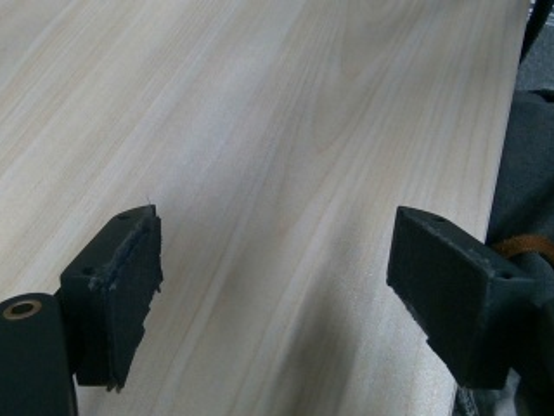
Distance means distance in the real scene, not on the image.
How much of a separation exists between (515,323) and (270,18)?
0.178m

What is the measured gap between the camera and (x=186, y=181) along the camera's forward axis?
153 mm

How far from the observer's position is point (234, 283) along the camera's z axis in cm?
13.6

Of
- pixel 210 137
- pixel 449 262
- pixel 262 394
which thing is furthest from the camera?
pixel 210 137

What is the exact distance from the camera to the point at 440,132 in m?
0.167

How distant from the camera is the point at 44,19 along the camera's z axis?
0.634ft

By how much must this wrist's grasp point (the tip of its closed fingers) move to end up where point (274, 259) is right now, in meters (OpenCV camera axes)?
(0.000, 0.011, 0.026)

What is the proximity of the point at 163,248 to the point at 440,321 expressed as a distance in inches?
3.82

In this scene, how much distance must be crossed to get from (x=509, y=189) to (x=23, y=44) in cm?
30.5

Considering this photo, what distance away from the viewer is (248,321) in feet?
0.428

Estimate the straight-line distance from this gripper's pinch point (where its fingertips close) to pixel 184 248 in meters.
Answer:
0.044

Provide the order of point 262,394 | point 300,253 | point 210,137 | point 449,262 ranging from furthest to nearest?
point 210,137 > point 300,253 > point 262,394 > point 449,262

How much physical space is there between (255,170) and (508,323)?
4.12 inches

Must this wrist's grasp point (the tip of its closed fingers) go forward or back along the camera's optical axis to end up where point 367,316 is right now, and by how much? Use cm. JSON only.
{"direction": "forward", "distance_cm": 1.9}

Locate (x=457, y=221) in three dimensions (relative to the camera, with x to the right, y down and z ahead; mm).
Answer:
(68, 5, 150)

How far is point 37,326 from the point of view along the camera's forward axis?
59 millimetres

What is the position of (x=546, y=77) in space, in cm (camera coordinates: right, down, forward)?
(69.4, -34.0, 103.8)

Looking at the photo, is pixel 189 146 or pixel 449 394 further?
pixel 189 146

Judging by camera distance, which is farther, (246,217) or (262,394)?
(246,217)

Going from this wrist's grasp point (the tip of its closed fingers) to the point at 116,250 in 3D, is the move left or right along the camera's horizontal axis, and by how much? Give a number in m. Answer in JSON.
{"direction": "left", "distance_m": 0.032}

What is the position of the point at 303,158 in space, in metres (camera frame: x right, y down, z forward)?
(0.011, -0.021, 0.159)

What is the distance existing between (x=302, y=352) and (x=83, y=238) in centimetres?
9.3

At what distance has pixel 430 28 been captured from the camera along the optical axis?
0.194 metres

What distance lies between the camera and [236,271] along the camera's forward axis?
0.138m

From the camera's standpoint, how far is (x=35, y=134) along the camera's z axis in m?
0.161

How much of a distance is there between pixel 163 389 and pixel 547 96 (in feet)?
1.102

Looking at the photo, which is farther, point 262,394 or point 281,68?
point 281,68
